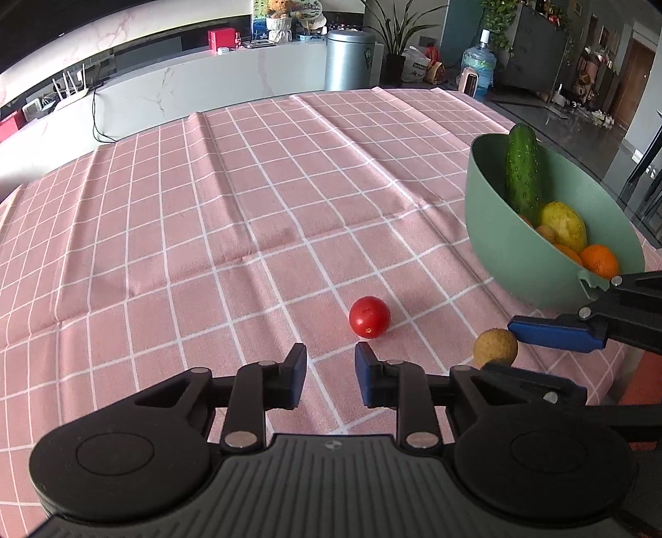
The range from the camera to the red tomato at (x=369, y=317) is 18.7 cm.
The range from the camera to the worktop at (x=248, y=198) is 28.4 cm.
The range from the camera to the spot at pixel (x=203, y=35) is 122.8 cm.
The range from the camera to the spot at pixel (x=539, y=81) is 219.6 cm.
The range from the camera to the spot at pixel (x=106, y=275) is 21.6 cm.
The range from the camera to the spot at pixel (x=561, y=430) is 4.9 cm.
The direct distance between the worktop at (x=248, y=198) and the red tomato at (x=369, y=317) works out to 17.3 cm.
